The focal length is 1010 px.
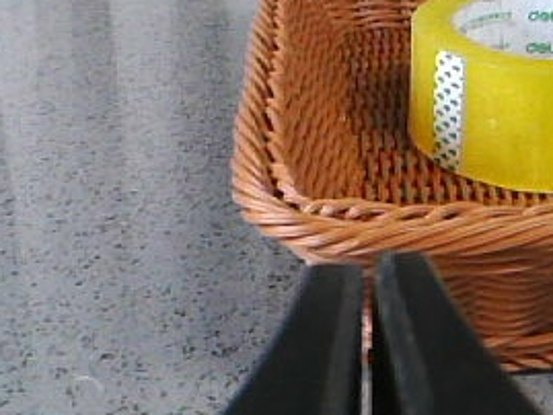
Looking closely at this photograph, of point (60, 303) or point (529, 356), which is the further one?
point (60, 303)

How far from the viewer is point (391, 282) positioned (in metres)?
0.106

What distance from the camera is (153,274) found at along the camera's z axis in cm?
36.3

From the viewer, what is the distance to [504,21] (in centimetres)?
42.6

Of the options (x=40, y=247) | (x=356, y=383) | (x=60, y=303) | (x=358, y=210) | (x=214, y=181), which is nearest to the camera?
(x=356, y=383)

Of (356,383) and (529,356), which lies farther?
(529,356)

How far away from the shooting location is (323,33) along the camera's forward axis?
490 millimetres

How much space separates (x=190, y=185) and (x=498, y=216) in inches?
7.23

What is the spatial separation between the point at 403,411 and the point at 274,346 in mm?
15

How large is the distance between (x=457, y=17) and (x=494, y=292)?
168 mm

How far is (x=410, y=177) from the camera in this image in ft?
1.308

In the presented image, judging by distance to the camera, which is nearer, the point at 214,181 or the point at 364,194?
the point at 364,194

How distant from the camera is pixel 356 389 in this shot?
0.095 metres

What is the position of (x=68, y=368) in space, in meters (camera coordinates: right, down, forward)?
(-0.061, 0.047, 0.322)

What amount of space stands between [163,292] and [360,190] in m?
0.087

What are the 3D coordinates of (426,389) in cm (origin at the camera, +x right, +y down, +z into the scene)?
(1.2, 1.5, 8.4)

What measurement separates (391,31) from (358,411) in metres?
0.457

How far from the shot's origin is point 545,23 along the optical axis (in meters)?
0.427

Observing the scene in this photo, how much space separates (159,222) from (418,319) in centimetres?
30.2

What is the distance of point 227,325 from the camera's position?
334mm

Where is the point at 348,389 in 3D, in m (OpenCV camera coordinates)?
(0.006, 0.015, 0.088)

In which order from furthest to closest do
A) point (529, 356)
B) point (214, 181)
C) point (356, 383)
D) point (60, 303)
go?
point (214, 181), point (60, 303), point (529, 356), point (356, 383)

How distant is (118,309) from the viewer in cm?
34.6
